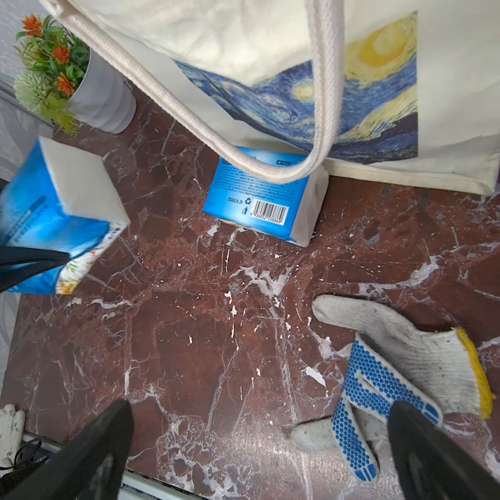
- depth to the barcoded tissue pack at (x=273, y=209): 31.5 centimeters.
- the blue barcode-printed tissue pack at (x=60, y=209) L-R distance from jaws: 17.0 centimeters to the left.
- L/R offset from the fingertips to the canvas bag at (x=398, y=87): 9.2 centimeters to the right.
- the blue barcode-printed tissue pack at (x=60, y=209) depth: 23.9 centimeters.
- L/R of the barcoded tissue pack at (x=273, y=209) w.r.t. gripper: Right.
- Image-frame vertical shift to point the jaws at the blue barcode-printed tissue pack at (x=60, y=209): Up.
- the canvas bag approach-axis distance ahead of gripper: 15.0 centimeters.
